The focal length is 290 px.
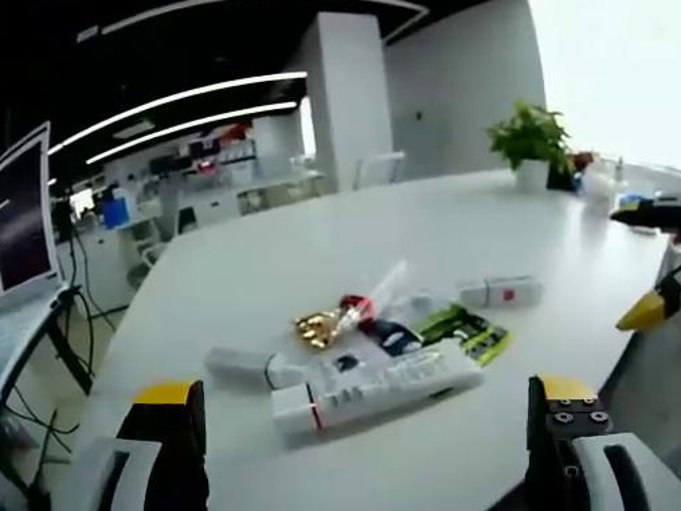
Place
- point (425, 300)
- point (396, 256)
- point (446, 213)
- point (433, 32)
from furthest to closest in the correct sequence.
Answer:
1. point (433, 32)
2. point (446, 213)
3. point (396, 256)
4. point (425, 300)

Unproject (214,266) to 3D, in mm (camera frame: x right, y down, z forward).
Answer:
(-290, 25, 607)

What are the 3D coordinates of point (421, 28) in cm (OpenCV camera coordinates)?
(85.9, -257.6, 236.8)

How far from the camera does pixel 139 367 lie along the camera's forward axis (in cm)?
29.6

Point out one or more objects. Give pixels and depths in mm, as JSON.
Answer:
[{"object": "white bench", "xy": [343, 233], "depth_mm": 696}]

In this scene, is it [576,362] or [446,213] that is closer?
[576,362]

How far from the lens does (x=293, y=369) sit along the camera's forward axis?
25.6cm

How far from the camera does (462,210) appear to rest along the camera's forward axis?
75.4cm

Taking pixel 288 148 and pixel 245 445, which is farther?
pixel 288 148

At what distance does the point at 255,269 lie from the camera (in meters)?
0.555

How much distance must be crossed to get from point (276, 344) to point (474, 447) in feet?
0.801

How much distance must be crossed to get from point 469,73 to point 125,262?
11.810 ft

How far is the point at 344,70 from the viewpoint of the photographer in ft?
7.799

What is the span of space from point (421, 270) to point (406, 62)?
3.333 metres

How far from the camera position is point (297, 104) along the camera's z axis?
4.749m

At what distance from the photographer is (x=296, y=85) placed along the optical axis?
4.468 meters

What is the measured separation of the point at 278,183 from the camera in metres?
2.492

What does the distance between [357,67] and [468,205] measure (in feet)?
7.769
